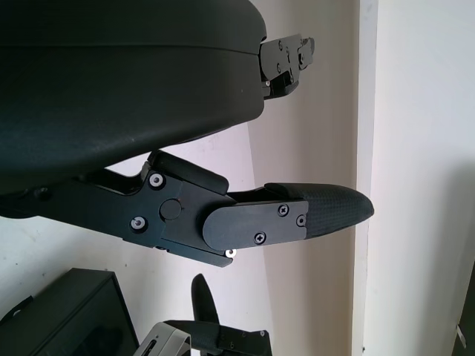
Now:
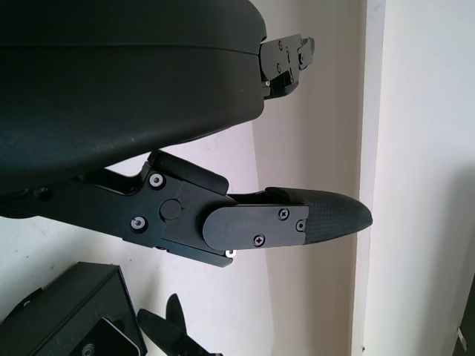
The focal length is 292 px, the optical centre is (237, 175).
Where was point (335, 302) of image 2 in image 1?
[334, 302]
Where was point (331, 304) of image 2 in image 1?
[330, 305]
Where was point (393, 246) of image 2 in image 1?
[391, 245]
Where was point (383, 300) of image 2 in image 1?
[382, 299]
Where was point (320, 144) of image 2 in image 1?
[316, 144]
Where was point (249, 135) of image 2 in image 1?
[244, 137]
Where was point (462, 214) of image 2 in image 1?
[459, 212]
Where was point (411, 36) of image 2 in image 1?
[406, 35]
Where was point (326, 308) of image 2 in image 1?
[325, 309]
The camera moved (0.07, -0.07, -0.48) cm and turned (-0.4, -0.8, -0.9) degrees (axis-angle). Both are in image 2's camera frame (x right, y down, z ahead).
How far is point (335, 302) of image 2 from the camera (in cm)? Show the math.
Match in image 1: (334, 302)
Lens distortion: small
Without the rotation = (334, 302) rotated by (0.4, 0.8, 0.9) degrees = (336, 302)
Shift in x = 336 - 335 = 1 px, too small to triangulate
Estimated depth ≈ 63.3 cm
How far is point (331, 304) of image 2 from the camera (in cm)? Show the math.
Match in image 1: (330, 305)
Lens distortion: small
Without the rotation = (330, 305) rotated by (0.4, 0.8, 0.9) degrees = (332, 305)
Shift in x = 332 - 331 = 1 px, too small to triangulate
Estimated depth ≈ 63.8 cm
